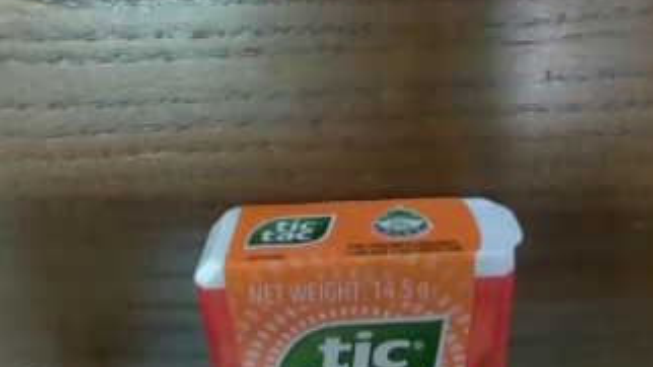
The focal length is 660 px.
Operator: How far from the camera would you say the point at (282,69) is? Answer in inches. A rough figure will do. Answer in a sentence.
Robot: The point at (282,69) sits 3 in from the camera.
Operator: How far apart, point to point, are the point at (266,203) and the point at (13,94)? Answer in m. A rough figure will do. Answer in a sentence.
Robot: Measured point to point, the point at (266,203) and the point at (13,94) are 0.03 m apart.
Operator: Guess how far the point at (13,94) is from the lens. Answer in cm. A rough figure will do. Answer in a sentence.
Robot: Seen from the camera, the point at (13,94) lies at a depth of 8 cm.
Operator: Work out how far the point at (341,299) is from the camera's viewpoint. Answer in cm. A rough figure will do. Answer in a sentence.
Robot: In camera coordinates, the point at (341,299) has a depth of 8 cm.
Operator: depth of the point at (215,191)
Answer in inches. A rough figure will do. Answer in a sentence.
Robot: From where the picture was taken, the point at (215,191) is about 3 in away.
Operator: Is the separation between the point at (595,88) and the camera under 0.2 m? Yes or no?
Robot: Yes.
